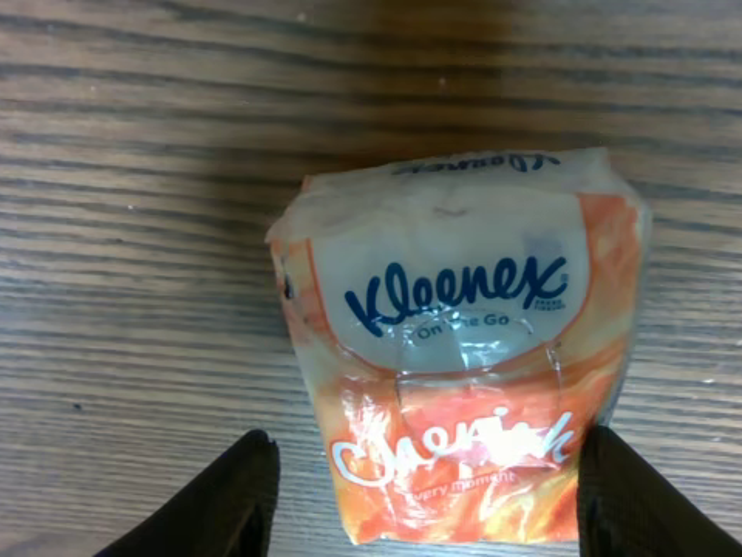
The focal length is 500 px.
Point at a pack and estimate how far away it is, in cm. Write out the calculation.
Position in the image: (459, 356)
Edges: (296, 353), (628, 343)
Apparent size = √((628 − 296)² + (353 − 343)²) = 332 px
Physical size ≈ 5.4 cm
Depth = focal length × physical size / apparent size = 500 × 5.4 / 332 = 8.1 cm
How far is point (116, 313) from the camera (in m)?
0.108
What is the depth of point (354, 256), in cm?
7.3
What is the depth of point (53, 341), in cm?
11.4
